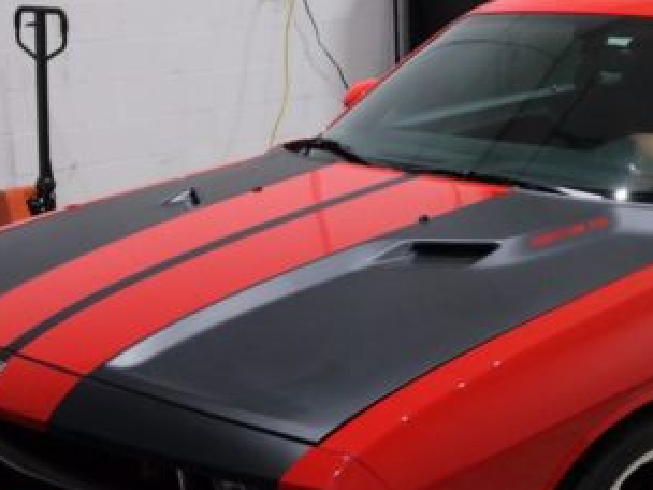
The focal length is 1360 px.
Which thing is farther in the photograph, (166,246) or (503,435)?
(166,246)

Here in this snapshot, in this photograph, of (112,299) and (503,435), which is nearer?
(503,435)

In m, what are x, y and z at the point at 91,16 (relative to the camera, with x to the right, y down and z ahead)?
(-0.99, -0.98, 5.94)

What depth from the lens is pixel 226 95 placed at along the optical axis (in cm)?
645

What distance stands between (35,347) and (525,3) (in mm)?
1731

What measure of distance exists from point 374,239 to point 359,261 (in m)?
0.12

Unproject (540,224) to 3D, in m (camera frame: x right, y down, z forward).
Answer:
(0.40, -0.04, 2.52)

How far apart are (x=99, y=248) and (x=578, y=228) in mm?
918

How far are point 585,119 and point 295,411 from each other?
4.15ft

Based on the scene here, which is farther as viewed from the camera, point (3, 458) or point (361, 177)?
point (361, 177)

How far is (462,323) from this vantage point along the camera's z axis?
2116 millimetres

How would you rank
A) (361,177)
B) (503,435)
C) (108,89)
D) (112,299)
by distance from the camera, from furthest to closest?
(108,89) → (361,177) → (112,299) → (503,435)

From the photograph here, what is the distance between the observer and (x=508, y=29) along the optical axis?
11.1ft

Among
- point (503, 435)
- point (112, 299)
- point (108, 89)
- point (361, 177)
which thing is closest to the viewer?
point (503, 435)

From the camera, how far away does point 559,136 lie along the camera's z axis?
114 inches

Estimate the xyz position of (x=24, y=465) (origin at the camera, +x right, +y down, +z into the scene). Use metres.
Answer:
(-0.45, 0.33, 2.16)

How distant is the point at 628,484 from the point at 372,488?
0.61 m

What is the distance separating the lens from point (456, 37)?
3.52m

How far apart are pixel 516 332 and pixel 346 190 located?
35.4 inches

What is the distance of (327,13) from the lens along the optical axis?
22.1 ft

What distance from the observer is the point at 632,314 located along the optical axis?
2.18m

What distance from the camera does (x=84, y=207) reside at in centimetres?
309

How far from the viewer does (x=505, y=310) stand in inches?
84.7
